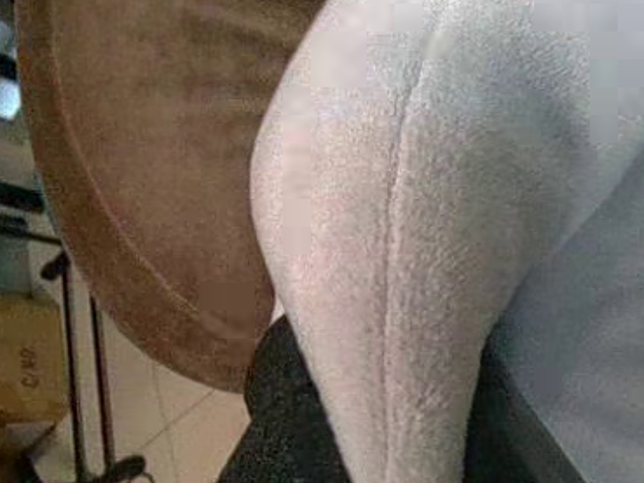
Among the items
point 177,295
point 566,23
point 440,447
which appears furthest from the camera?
point 177,295

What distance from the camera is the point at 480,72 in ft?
0.234

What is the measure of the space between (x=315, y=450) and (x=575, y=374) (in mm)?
56

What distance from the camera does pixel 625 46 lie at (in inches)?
3.32

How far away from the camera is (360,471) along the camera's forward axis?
59 millimetres

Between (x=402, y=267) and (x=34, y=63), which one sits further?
(x=34, y=63)

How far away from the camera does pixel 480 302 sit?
64 mm

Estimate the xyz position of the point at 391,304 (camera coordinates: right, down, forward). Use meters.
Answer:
(0.006, 0.005, 0.061)

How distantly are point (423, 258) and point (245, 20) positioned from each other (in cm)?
54.5

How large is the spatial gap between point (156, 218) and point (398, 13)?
0.478m

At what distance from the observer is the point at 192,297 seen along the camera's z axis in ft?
1.742

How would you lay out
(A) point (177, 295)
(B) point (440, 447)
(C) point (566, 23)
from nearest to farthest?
(B) point (440, 447) < (C) point (566, 23) < (A) point (177, 295)

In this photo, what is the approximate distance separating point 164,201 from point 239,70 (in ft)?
0.406

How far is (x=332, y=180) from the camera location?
0.067 metres

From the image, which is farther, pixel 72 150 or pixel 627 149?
pixel 72 150

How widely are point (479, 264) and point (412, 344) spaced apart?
0.034ft

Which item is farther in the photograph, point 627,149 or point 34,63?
point 34,63

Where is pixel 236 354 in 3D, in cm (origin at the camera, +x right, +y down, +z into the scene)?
(-6.6, 8.8, 54.4)

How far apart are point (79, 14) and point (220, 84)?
11.8 centimetres

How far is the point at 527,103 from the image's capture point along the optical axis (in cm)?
7.3

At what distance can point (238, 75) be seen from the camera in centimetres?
57.4

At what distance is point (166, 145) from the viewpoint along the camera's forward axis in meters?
0.549

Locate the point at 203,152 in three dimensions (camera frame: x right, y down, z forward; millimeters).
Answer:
(-92, -68, 556)
